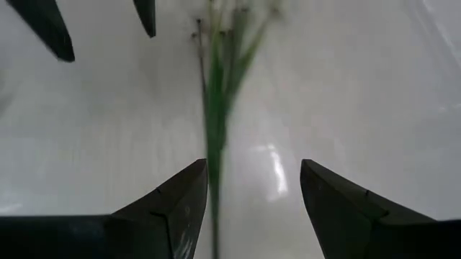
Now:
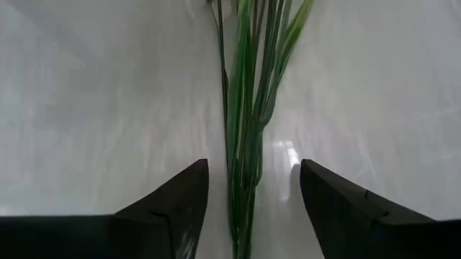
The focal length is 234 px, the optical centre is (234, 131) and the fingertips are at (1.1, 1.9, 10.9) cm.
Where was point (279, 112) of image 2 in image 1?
[246, 118]
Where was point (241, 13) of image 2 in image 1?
[212, 46]
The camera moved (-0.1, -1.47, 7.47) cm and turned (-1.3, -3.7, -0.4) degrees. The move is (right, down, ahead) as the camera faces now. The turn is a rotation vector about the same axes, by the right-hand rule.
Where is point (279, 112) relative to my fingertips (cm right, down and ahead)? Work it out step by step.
Same point in image 1: (246, 118)
Lens distortion: too large to triangulate
Depth by eye ~ 12.5 cm
Right of the camera = (x - centre x) * depth / focal length = (279 - 234) * 12.5 / 234 = 2.4 cm
Down from the camera = (y - centre y) * depth / focal length = (112 - 131) * 12.5 / 234 = -1.0 cm
From the fingertips = (right, down, depth) - fingertips = (2.4, -1.0, 12.5) - (1.1, 1.9, 10.9) = (1.3, -2.9, 1.6) cm
Would closing now pinch that exact spot? no
